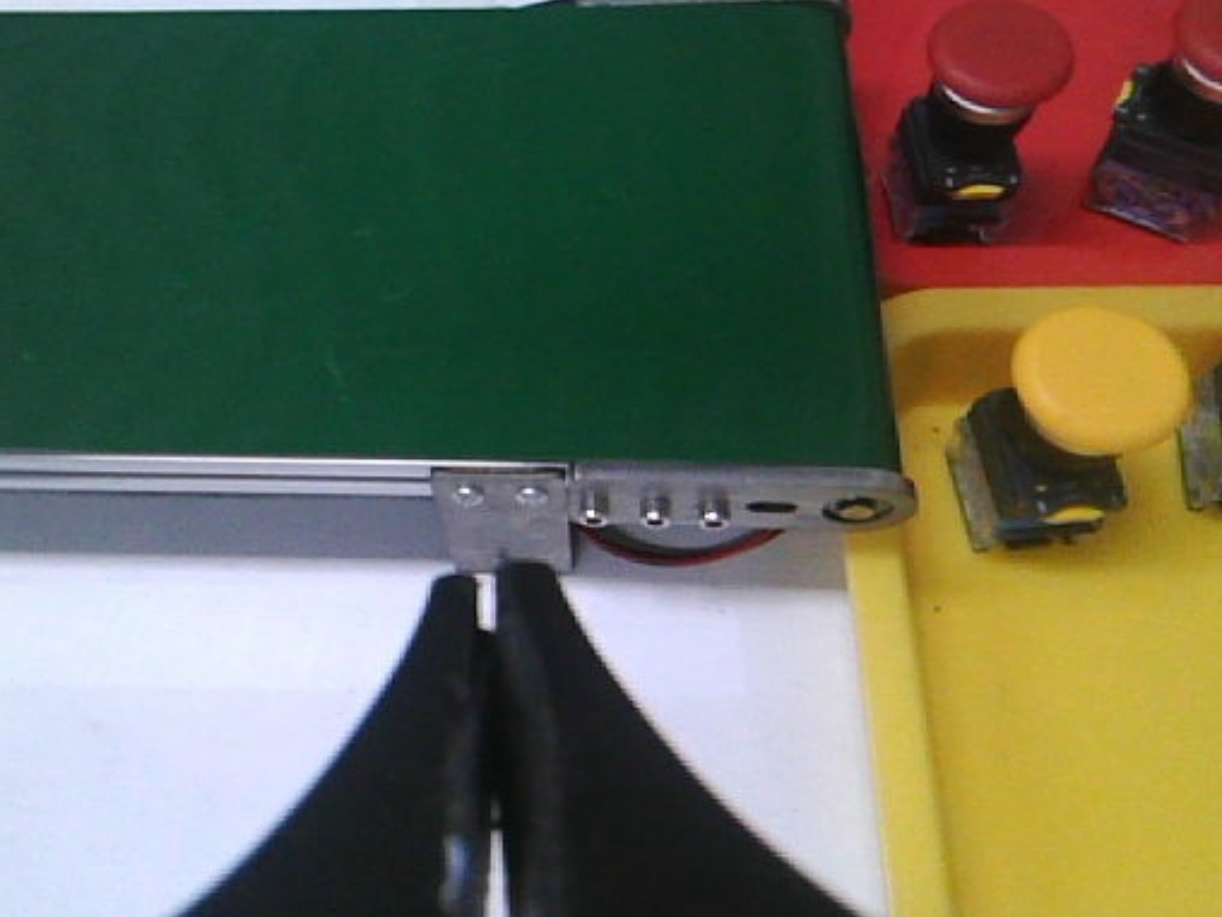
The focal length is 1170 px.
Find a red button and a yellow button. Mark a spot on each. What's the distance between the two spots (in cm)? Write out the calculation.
Red button: pixel (1001, 54), depth ≈ 31.3 cm
Yellow button: pixel (1102, 383), depth ≈ 26.4 cm
Offset across the image ≈ 8.5 cm
Depth offset = 31.3 - 26.4 = 4.9 cm
Straight-line distance = √(offset across the image² + depth offset²) = √(8.5² + 4.9²) = 9.8 cm
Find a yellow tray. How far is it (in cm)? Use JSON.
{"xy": [1064, 691], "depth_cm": 30.3}
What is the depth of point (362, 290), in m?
0.30
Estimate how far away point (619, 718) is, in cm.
8.5
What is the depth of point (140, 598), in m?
0.34
